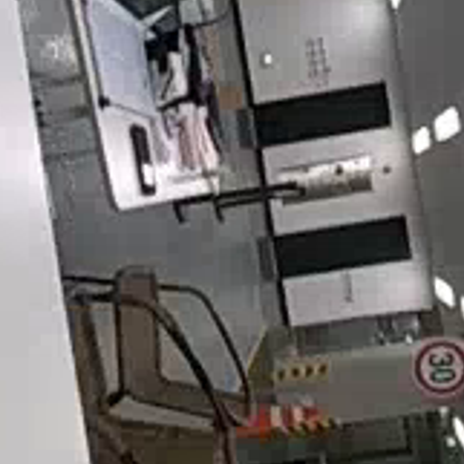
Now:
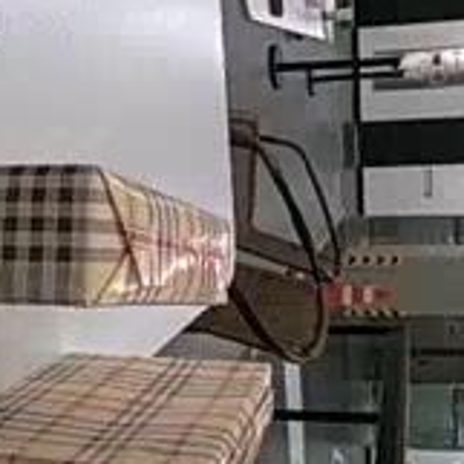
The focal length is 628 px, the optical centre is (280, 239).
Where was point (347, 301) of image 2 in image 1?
[277, 423]
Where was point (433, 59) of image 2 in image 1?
[335, 169]
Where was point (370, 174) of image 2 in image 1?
[290, 284]
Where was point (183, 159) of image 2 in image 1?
[18, 418]
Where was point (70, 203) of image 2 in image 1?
out of view
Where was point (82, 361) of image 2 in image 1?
out of view
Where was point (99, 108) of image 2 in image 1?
out of view
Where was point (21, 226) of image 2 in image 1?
out of view
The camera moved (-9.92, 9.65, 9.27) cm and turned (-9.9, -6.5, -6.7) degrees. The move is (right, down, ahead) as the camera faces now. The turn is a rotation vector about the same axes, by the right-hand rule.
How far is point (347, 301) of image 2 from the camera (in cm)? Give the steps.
Same point in image 1: (277, 423)
Lens distortion: small
Without the rotation = (277, 423) rotated by (9.9, 6.5, 6.7) degrees = (333, 313)
Shift in x = 333 − 347 = -14 px
Pixels from centre = 333 − 280 = 53 px
Depth = (focal length × move right − pixels from centre × move ahead) / shift = (628 × (-9.92) − 53 × 9.27) / (-14) = (-6229.76 − 491.31) / (-14) = -6721.07 / (-14) = 480.1 cm
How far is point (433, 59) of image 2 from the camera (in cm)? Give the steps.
Same point in image 1: (335, 169)
Lens distortion: small
Without the rotation = (335, 169) rotated by (9.9, 6.5, 6.7) degrees = (426, 65)
Shift in x = 426 − 433 = -7 px, too small to triangulate
Estimated depth ≈ 943.8 cm
